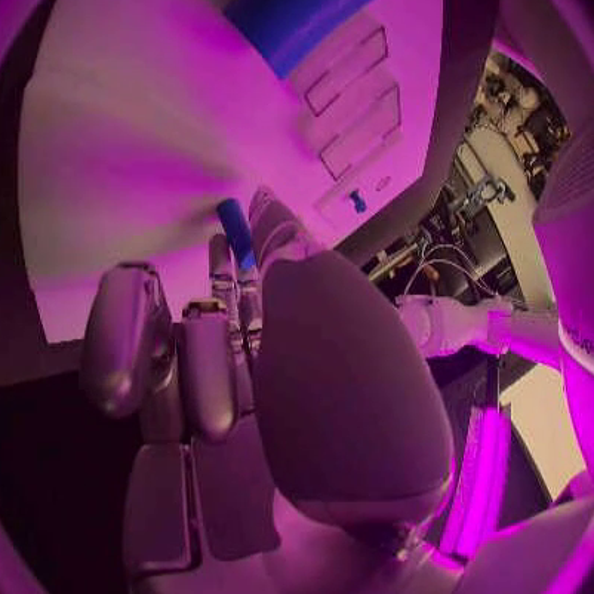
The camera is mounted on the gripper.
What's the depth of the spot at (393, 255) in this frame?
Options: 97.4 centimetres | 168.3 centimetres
168.3 centimetres
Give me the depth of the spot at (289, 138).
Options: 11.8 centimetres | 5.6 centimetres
11.8 centimetres
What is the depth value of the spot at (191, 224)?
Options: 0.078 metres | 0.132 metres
0.132 metres
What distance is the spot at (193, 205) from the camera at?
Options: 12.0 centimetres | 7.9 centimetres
12.0 centimetres
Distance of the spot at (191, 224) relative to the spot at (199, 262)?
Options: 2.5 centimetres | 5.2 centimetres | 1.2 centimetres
5.2 centimetres
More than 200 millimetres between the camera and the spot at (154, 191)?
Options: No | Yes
No
